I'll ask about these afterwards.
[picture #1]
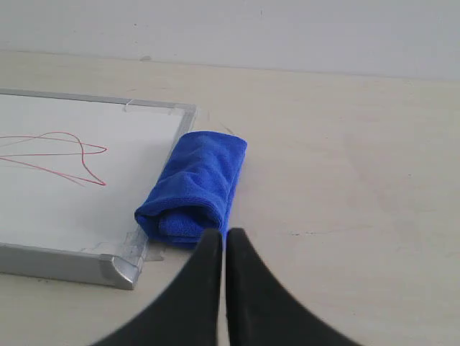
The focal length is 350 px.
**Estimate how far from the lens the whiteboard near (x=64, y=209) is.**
36.2 cm

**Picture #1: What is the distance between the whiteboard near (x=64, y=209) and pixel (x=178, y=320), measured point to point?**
33.0 cm

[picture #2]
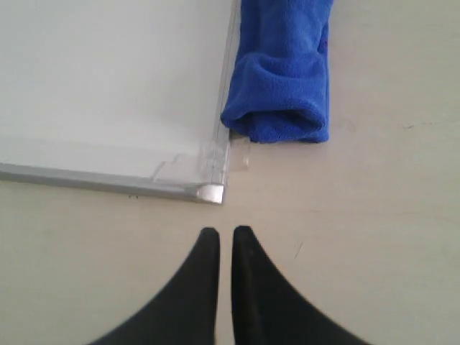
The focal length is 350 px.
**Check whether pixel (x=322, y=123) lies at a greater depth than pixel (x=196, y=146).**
nope

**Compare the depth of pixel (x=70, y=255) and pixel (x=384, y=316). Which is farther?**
pixel (x=70, y=255)

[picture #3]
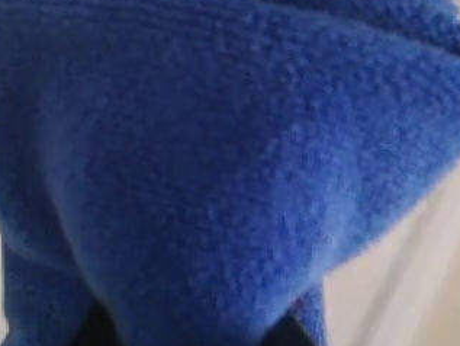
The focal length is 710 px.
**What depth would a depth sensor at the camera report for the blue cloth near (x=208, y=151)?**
9.1 cm

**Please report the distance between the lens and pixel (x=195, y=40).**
9.0 cm

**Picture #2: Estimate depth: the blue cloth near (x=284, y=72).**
26.3 cm

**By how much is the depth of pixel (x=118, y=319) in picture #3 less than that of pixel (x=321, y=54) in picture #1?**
54.0 cm

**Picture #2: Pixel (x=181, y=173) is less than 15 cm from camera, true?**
nope

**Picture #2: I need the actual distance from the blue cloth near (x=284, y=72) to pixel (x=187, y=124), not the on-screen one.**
9.7 cm

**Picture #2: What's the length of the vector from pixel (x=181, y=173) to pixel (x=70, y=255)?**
11.5 cm

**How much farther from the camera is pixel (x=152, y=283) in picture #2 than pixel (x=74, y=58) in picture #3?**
18.8 cm

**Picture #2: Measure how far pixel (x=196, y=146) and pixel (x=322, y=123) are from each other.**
10.8 cm

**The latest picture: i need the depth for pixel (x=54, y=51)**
9.5 cm

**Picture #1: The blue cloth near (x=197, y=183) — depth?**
33.4 cm

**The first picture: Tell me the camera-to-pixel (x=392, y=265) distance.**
32.1 cm

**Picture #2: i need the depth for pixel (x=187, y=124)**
31.0 cm

